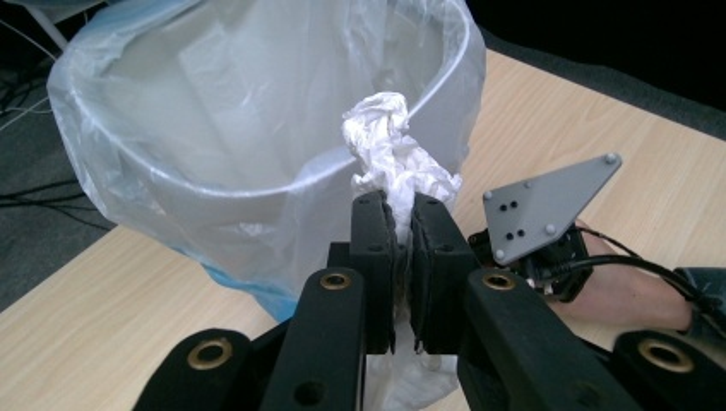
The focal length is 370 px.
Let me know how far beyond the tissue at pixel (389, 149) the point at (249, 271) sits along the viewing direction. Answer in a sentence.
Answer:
It's 0.075 m deeper.
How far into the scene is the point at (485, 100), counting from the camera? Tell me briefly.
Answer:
Looks like 0.507 m.
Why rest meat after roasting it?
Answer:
Resting lets the juices settle back into the meat, so less is lost when it is cut.
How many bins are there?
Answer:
There is one bin.
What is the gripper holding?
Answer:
A crumpled white tissue
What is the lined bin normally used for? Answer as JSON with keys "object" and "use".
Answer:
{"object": "lined bin", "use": "collecting trash"}
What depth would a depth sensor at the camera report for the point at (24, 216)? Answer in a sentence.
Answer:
The point at (24, 216) sits about 1.297 m away.
